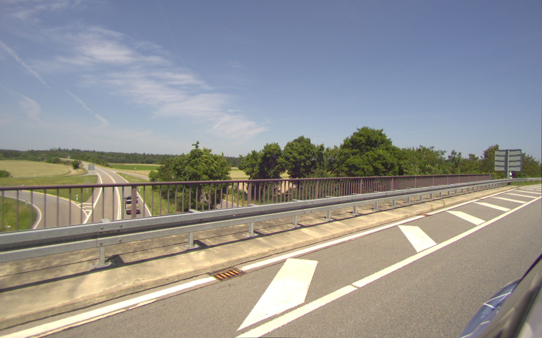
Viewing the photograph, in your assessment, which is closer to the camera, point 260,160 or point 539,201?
point 539,201

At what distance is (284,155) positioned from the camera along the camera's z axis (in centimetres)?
5183

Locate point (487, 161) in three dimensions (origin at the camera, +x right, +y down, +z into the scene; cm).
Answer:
(3650, -68, 4657)

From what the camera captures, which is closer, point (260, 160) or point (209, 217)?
point (209, 217)

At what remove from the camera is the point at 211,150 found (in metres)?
39.1

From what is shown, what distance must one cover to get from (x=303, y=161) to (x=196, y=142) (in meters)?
25.5

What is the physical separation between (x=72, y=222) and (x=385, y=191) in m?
38.5

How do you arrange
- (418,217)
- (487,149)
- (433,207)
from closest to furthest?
(418,217) → (433,207) → (487,149)

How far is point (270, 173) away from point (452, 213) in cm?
4595

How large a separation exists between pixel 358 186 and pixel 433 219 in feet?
8.63

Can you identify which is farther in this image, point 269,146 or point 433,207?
point 269,146

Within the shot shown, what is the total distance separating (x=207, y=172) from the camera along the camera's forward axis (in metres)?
32.7

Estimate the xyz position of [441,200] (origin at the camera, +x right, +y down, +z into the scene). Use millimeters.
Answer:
(7542, 1469, 12117)

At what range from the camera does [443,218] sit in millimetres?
8344

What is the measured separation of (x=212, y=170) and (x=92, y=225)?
15508 millimetres

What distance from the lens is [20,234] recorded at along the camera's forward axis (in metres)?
28.7

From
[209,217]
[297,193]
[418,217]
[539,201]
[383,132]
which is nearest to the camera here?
[297,193]

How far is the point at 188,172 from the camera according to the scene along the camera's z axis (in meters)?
39.7

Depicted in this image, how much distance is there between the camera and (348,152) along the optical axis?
41.7m

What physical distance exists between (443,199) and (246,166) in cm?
4923

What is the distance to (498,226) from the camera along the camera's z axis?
7.37 meters

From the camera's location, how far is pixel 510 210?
33.0 feet

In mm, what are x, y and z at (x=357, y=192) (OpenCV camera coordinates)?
(2740, 789, 8524)
